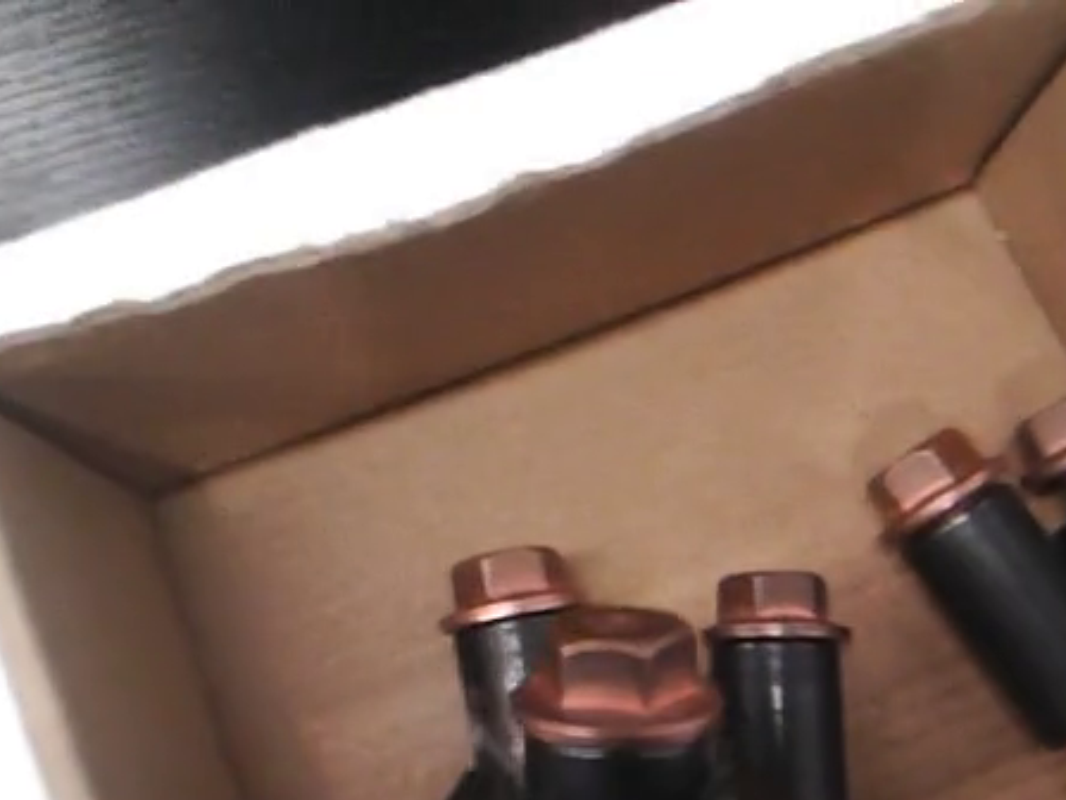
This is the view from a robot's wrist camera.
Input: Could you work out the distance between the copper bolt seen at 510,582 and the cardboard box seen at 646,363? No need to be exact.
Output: ~4 cm
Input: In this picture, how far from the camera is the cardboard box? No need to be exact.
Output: ~18 cm
